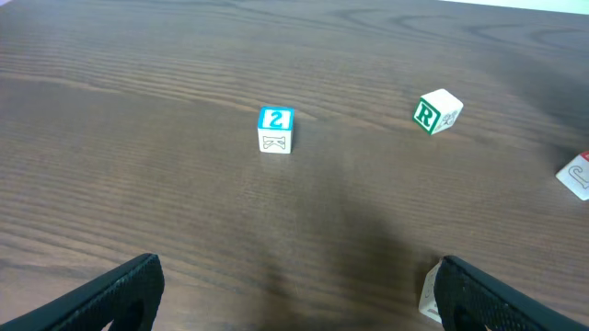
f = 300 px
From which side should air be blown at the block @ (438, 109) to move it toward the photo's middle, right or left? Answer: Right.
As a shutter curtain closes across the frame starting from the right, which is hidden last, the cube @ (573, 175) or the block @ (438, 109)? Answer: The block.
Would a gripper entering from the right border of the photo reach the cube @ (573, 175) sooner than one entering from the left border? Answer: Yes.
